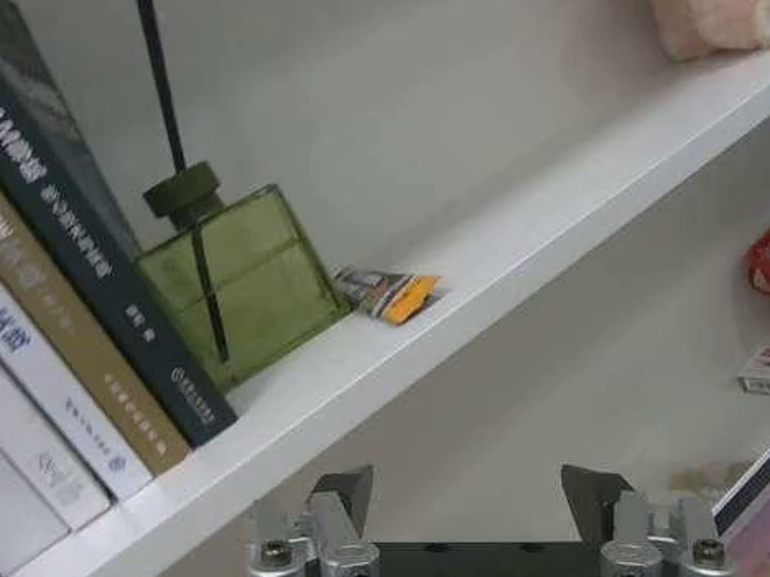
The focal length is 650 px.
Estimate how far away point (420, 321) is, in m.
0.314
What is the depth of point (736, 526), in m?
0.305
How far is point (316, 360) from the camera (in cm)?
33.9
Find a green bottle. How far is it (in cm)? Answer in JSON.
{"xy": [242, 283], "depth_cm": 36.3}
